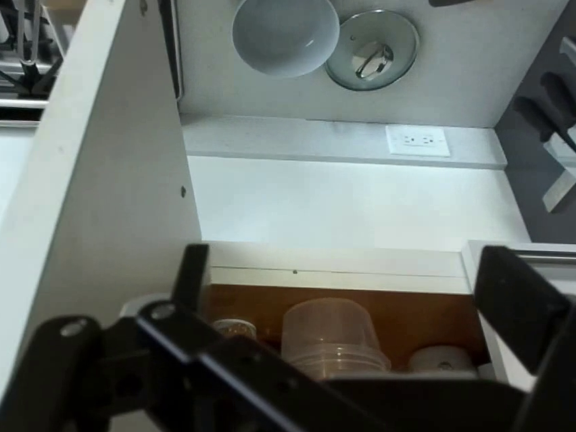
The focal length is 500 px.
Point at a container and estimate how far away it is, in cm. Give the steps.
Location: (330, 331)
Edge pixels: (281, 342), (375, 333)
Apparent size = sqrt((375 - 281)^2 + (342 - 333)^2) = 94 px
True size ≈ 9.5 cm
Depth = focal length * true size / apparent size = 500 * 9.5 / 94 = 50.5 cm
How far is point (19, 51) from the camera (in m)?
0.875
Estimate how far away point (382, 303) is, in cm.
51.7
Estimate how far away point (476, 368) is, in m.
0.619
